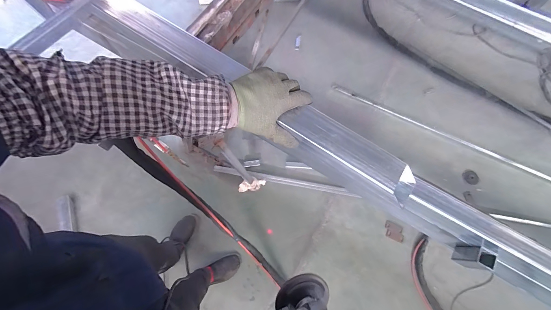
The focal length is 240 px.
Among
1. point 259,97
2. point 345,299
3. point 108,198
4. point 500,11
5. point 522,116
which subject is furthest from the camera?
point 522,116

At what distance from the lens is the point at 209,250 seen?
1.25m

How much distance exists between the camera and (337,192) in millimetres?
1287

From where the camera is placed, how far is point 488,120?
1440 millimetres

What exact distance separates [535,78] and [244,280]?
2.13 m

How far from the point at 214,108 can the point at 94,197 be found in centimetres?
128.8

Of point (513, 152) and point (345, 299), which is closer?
point (345, 299)

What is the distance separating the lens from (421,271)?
1.17 m

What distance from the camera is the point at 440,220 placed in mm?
442

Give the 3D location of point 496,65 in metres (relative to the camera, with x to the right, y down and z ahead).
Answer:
(1.460, -0.591, 1.612)

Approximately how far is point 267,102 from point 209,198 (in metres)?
1.03

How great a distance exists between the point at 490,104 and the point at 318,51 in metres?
1.08

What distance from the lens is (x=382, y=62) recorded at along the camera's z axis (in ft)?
5.11

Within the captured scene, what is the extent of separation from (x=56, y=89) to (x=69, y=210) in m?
1.29

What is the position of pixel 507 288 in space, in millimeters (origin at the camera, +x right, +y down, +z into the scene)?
(1065, 614, 1116)

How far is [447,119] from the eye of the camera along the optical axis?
1.45 meters

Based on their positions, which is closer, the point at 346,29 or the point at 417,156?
the point at 417,156

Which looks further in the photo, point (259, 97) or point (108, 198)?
point (108, 198)

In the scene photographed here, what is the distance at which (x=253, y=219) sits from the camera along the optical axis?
1276mm

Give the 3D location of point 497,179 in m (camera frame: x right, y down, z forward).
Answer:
(1.190, 0.130, 1.306)

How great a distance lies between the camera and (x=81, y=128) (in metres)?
0.29

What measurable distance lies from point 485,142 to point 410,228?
0.71 metres

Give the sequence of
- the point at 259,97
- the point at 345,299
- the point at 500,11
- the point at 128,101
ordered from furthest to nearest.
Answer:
the point at 345,299 > the point at 500,11 > the point at 259,97 > the point at 128,101
